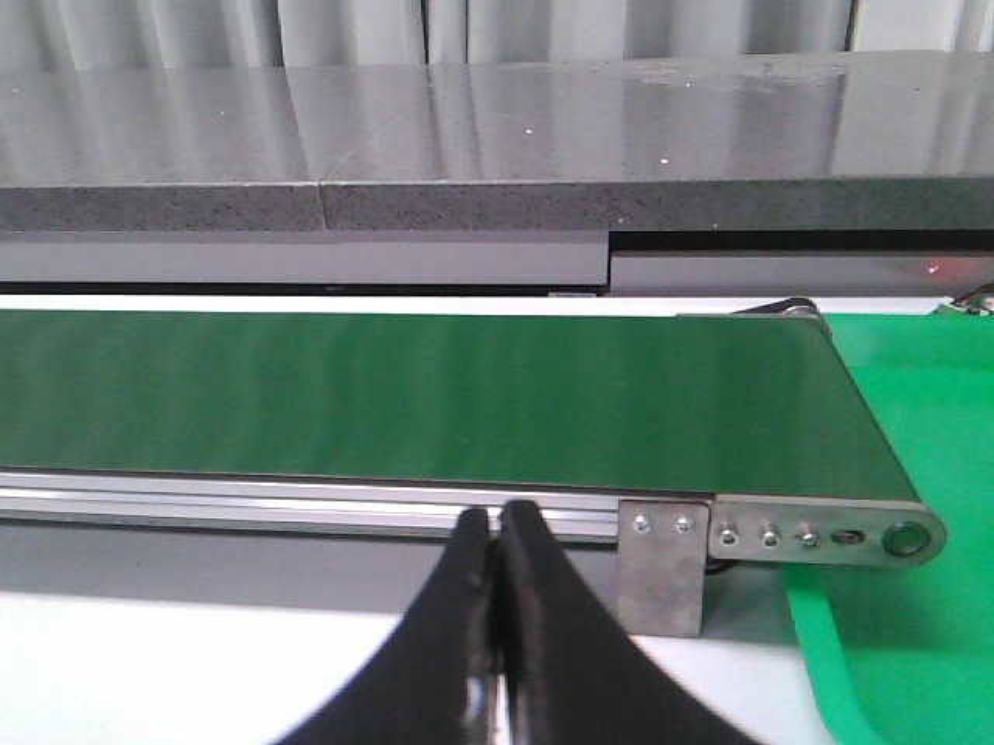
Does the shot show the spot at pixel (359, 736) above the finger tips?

no

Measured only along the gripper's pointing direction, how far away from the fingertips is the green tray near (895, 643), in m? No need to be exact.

0.15 m

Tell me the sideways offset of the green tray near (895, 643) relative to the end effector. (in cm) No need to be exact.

16 cm right

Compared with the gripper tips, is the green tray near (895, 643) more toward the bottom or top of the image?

bottom

